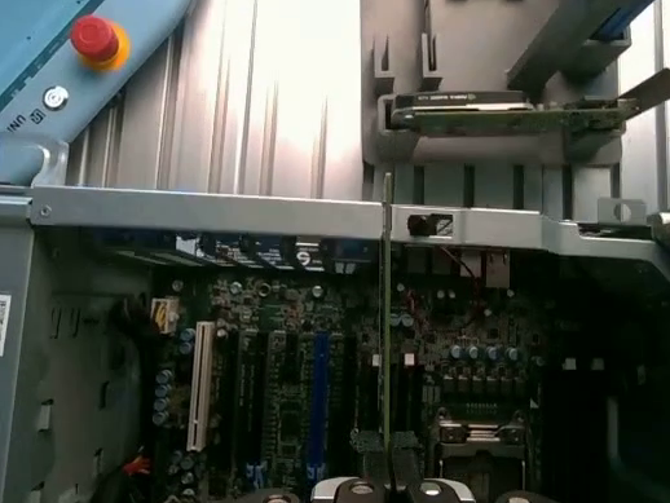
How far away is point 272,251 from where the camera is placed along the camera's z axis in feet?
0.879

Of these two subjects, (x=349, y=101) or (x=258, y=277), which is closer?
(x=258, y=277)

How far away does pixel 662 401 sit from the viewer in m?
0.300

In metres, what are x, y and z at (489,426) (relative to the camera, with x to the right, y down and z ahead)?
(0.110, 0.124, 0.356)

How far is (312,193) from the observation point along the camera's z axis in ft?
1.297

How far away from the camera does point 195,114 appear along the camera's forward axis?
403mm

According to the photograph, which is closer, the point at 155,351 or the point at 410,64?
the point at 155,351

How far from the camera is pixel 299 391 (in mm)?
363

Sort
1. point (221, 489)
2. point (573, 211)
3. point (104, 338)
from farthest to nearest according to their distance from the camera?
1. point (573, 211)
2. point (221, 489)
3. point (104, 338)

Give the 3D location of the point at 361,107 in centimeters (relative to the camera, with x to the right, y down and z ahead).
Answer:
(2.1, -11.3, 40.1)

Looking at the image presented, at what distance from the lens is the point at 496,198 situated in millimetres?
399

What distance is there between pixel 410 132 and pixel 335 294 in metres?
0.128

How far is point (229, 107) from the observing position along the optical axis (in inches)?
15.92

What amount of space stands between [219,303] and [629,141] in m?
0.351

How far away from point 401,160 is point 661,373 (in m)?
0.230

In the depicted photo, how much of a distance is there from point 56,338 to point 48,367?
1.4 centimetres

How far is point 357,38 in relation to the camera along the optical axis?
41.1 cm

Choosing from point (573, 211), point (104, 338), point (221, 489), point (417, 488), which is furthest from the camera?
point (573, 211)

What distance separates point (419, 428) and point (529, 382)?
87 mm

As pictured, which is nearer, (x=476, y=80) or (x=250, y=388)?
(x=250, y=388)

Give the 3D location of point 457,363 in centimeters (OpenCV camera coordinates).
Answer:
(8.8, 8.1, 36.4)

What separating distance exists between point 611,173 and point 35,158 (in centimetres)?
40.2

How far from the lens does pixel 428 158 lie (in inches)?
15.62
